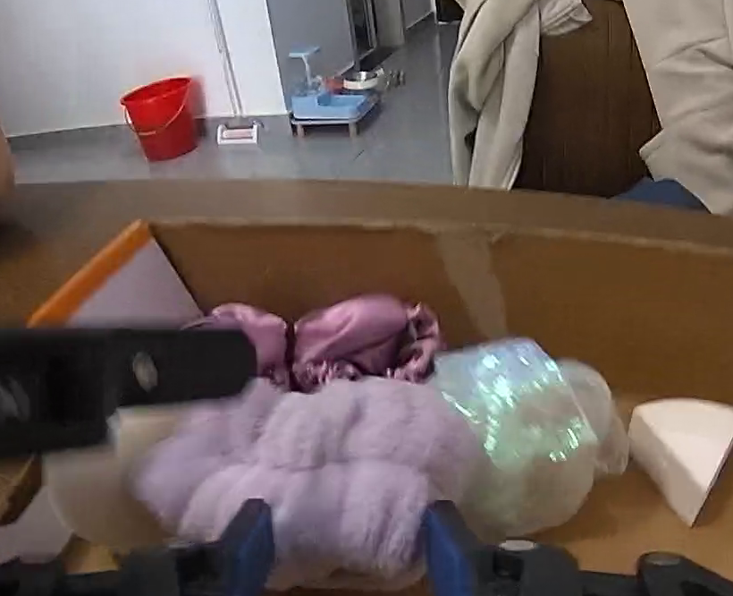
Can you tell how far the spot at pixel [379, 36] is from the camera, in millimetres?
3715 millimetres
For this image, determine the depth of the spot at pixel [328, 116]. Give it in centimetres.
264.8 centimetres
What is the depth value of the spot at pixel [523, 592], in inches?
3.1 inches
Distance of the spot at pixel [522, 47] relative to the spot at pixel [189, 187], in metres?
0.517 metres
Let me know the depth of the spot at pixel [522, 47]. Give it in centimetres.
80.7 centimetres
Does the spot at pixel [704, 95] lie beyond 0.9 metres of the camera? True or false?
false
